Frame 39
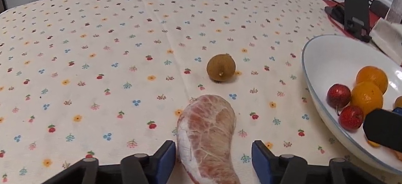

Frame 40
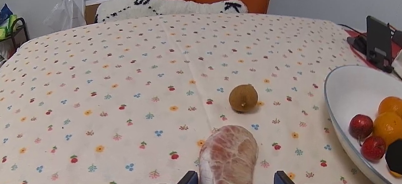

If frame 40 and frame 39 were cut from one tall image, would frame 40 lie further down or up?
up
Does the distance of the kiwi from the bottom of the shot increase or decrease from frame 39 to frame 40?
decrease
